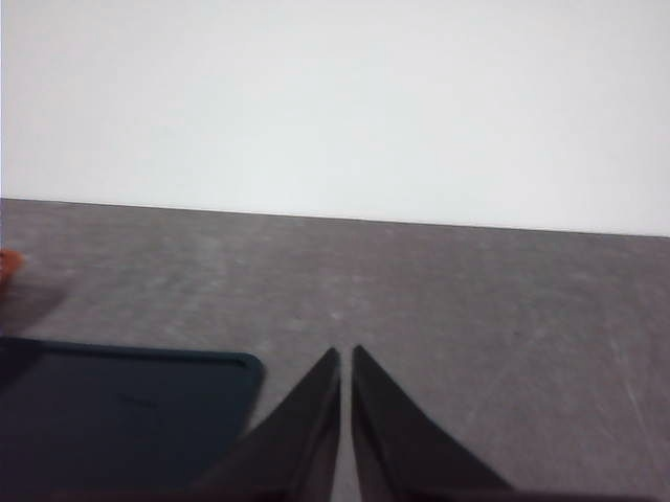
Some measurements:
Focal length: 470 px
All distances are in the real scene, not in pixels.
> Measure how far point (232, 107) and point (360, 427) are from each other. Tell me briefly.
Straight line: 64.3 cm.
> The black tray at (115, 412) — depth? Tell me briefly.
Maybe 36.5 cm.
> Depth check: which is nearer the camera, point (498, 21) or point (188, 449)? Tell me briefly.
Point (188, 449) is closer.
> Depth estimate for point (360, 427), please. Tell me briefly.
Somewhere near 10.1 cm.
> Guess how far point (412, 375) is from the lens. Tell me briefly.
Its depth is about 41.7 cm.
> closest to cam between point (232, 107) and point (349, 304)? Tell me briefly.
Point (349, 304) is the nearer one.
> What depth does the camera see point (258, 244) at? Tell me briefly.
About 65.0 cm.
